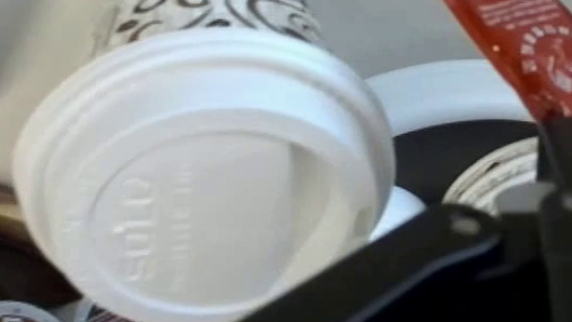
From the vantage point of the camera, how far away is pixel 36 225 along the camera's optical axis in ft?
0.663

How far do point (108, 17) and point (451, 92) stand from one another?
0.141 meters

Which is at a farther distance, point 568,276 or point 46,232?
point 46,232

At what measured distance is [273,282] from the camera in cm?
21.5

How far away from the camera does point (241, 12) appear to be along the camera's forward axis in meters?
0.200

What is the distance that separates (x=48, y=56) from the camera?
306mm

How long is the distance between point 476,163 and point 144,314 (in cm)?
17.3

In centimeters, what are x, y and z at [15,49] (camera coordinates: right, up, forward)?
(-9.4, 4.1, 30.2)

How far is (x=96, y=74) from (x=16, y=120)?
0.154 metres

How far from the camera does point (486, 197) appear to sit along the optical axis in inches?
12.76

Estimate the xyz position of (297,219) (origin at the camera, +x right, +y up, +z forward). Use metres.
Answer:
(0.003, -0.014, 0.201)

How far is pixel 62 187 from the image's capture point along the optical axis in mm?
186

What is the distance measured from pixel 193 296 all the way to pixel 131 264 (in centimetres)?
2.0

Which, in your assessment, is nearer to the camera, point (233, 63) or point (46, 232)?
point (233, 63)

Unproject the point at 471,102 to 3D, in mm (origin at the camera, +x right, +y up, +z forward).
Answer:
(72, 23, 304)

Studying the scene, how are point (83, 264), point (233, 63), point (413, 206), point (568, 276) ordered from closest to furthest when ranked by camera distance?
1. point (568, 276)
2. point (233, 63)
3. point (83, 264)
4. point (413, 206)

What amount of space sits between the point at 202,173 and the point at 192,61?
2.6 centimetres

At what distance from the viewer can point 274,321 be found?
103 millimetres

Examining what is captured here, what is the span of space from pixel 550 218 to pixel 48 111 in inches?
4.55

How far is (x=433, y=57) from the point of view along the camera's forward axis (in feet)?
1.076

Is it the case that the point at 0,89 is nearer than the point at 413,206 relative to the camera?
Yes

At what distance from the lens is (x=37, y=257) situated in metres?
0.327

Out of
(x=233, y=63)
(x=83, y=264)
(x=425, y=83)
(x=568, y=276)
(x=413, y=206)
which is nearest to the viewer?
(x=568, y=276)
